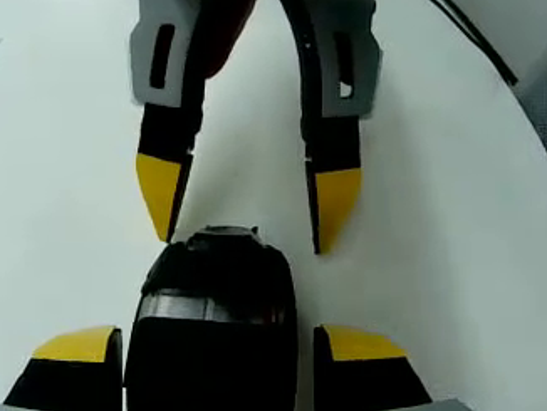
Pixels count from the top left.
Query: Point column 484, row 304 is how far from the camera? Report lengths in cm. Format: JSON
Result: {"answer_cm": 17.3}
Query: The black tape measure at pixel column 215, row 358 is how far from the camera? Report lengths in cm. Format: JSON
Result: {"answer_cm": 7.5}
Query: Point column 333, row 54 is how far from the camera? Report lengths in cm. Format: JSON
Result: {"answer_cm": 13.3}
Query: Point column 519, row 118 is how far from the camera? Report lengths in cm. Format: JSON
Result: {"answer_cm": 26.5}
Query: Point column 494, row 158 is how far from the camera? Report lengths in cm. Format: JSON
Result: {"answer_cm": 23.5}
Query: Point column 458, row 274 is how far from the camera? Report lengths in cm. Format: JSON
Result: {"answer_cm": 18.3}
